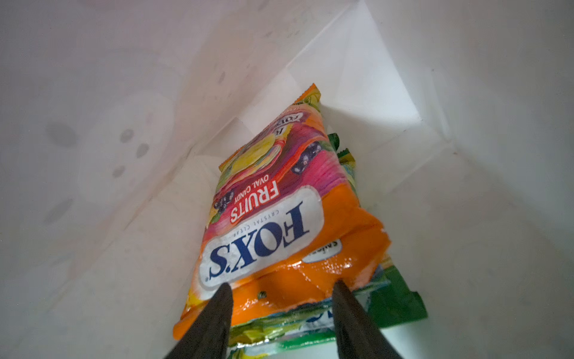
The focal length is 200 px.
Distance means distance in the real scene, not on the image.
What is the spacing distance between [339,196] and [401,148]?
122 millimetres

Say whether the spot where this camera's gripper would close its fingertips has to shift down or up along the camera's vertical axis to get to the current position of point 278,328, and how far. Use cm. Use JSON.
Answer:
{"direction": "down", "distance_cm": 3.1}

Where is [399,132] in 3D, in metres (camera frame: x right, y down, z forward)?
(0.110, -0.041, 0.190)

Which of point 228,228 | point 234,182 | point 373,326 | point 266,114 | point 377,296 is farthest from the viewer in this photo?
point 266,114

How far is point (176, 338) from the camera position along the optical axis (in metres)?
0.129

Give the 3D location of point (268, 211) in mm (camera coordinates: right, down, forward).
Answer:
(-10, 20, 131)

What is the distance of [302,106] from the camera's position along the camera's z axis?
0.564ft

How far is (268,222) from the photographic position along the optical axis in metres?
0.127

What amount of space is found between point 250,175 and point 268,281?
0.247ft

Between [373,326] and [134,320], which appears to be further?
[134,320]

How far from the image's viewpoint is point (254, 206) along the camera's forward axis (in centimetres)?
14.0

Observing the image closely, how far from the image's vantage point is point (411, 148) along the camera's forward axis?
0.593 feet

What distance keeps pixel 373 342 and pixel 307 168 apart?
8.3 cm

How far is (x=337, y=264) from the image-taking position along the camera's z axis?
9.4cm

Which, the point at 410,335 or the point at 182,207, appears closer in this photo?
the point at 410,335

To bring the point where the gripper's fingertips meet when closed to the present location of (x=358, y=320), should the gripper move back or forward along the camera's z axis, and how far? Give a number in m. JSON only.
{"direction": "back", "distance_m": 0.026}

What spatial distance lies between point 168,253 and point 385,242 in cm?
15.1

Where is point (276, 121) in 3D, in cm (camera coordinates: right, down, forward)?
(-0.5, -4.8, 18.0)

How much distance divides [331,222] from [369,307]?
54 mm

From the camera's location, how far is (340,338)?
82mm

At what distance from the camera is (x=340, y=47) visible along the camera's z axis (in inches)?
6.17

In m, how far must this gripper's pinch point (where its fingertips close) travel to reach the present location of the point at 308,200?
0.046

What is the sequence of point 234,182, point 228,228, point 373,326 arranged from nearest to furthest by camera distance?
point 373,326, point 228,228, point 234,182

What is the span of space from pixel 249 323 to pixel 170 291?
63 mm

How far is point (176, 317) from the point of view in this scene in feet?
0.451

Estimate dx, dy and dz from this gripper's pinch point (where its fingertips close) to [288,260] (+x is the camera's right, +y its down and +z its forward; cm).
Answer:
(0.4, -1.0, 1.3)

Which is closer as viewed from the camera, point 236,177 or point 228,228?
point 228,228
